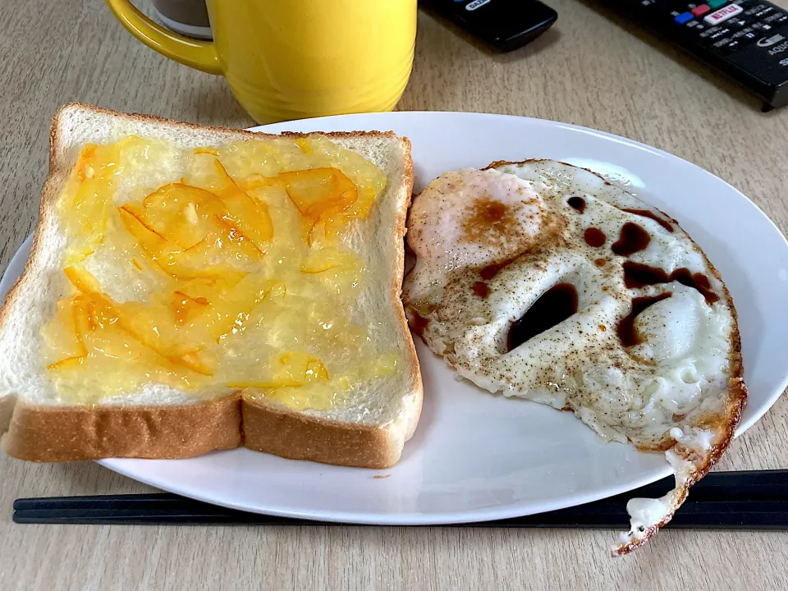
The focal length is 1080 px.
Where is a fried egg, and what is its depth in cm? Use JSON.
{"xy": [580, 311], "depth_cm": 33.3}
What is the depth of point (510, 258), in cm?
35.0
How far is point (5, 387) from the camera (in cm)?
30.2
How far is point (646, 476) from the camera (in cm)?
29.2
